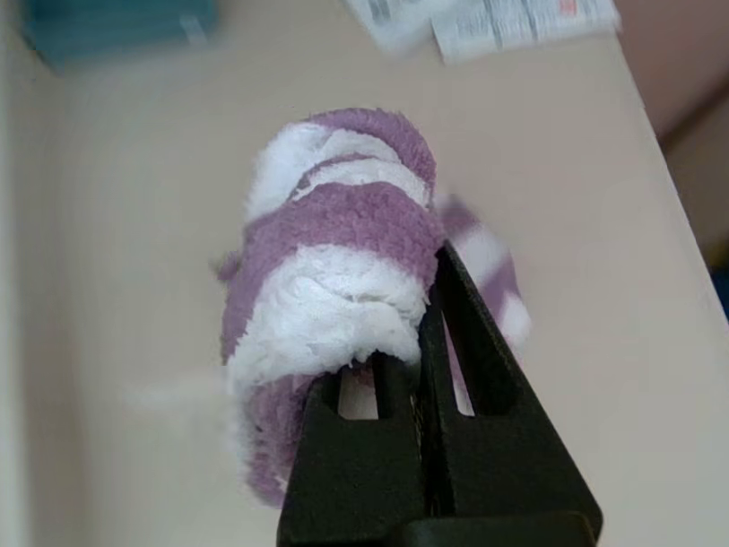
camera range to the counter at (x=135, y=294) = 34.9cm
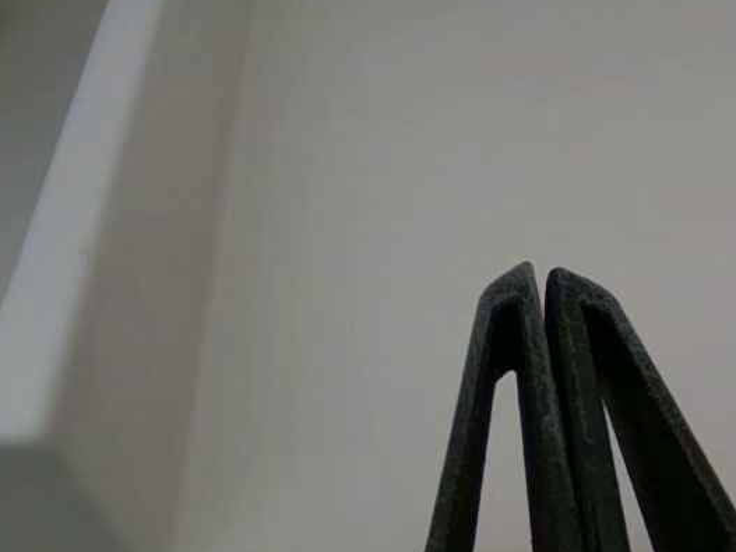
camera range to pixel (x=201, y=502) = 20.9cm
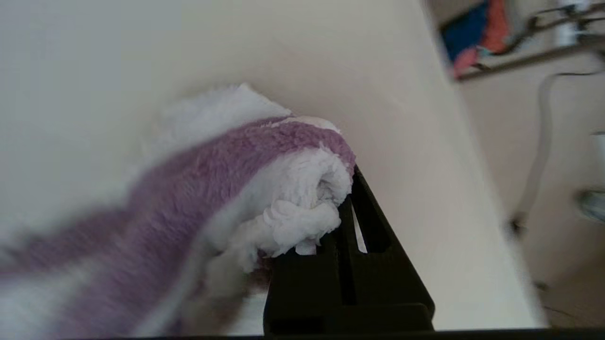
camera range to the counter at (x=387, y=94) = 13.4cm
